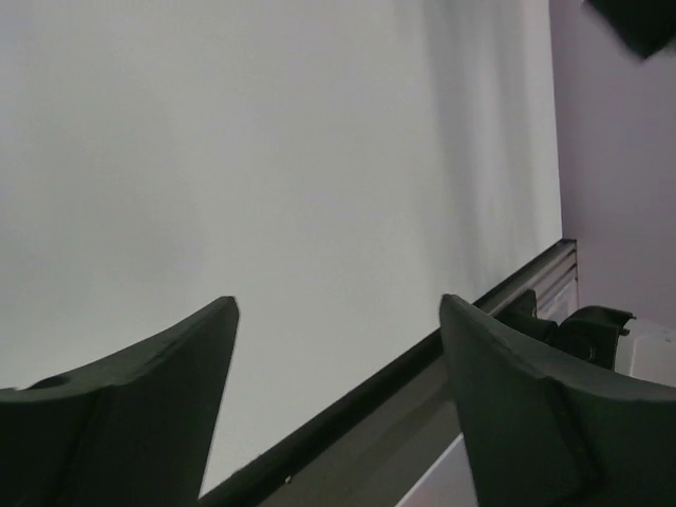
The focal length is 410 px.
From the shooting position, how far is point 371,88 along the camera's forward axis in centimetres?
38.0

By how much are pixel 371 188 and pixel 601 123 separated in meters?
0.530

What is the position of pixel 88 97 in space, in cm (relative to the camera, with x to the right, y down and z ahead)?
(-13.9, -8.4, 22.8)

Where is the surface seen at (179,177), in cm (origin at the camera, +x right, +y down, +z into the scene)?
(-10.4, -4.6, 26.5)

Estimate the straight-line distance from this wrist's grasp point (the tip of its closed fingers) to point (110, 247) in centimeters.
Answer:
15.8

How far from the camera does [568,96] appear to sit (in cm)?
71.1

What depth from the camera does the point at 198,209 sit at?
0.274 metres

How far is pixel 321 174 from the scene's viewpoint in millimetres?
346

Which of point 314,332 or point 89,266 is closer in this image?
point 89,266

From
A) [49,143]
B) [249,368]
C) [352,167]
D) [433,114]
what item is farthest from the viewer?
[433,114]

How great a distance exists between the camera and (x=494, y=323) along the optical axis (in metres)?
0.116

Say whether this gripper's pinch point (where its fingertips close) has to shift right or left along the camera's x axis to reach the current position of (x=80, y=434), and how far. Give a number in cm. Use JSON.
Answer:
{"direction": "left", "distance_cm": 3.7}

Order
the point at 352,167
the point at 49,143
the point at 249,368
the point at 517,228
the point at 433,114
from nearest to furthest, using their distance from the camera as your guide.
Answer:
the point at 49,143 < the point at 249,368 < the point at 352,167 < the point at 433,114 < the point at 517,228

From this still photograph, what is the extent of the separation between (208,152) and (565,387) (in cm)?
25.9

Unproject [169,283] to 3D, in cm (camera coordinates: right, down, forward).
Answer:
(-10.8, 2.1, 26.1)

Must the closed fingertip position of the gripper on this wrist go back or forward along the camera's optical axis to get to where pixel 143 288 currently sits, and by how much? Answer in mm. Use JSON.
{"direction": "forward", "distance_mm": 101}

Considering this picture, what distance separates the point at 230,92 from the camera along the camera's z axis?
0.286 metres

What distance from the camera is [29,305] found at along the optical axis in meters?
0.212

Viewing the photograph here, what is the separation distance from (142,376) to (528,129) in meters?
0.661

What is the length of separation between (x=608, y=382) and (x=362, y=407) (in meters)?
0.345

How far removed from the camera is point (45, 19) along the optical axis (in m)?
0.212

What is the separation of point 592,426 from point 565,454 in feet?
0.035

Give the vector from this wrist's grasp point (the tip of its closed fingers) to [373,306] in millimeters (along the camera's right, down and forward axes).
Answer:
(33, 36, 250)

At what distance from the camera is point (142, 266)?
0.817 feet

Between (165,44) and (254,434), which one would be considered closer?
(165,44)

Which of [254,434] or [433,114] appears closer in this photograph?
[254,434]

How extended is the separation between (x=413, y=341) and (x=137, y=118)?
0.332 meters
